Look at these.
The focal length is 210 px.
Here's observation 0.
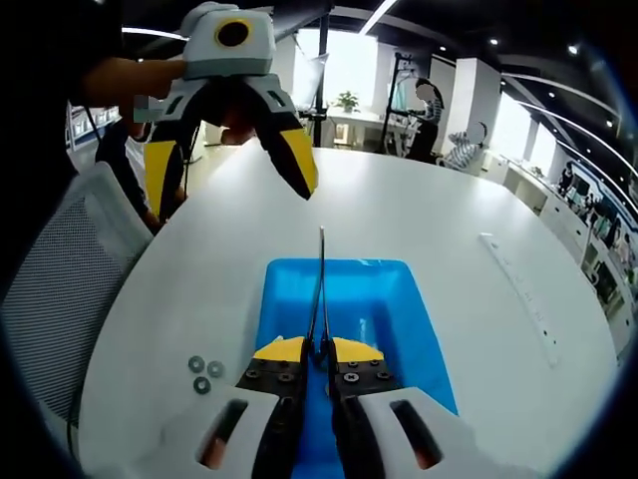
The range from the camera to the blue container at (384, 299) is 0.196 metres.
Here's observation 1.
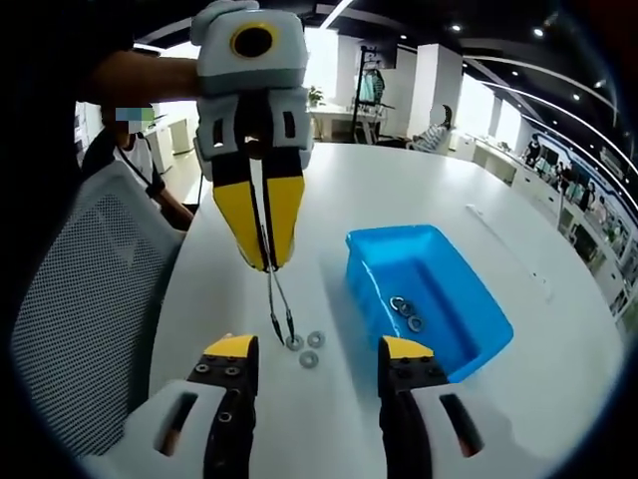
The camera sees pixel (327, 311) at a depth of 0.200 metres.
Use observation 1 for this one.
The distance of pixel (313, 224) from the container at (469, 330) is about 0.252 metres.
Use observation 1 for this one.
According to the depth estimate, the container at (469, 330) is 0.170 metres from the camera.
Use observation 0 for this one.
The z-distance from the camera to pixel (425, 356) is 0.124 metres.
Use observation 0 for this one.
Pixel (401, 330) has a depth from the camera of 0.163 metres.
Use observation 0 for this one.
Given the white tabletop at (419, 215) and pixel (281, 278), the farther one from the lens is the white tabletop at (419, 215).
